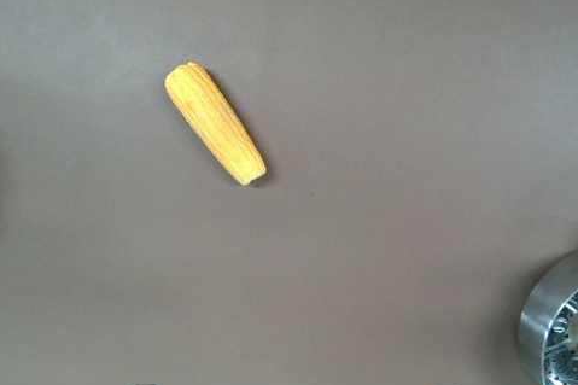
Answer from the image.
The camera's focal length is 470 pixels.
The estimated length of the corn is 0.152 m.
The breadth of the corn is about 0.047 m.
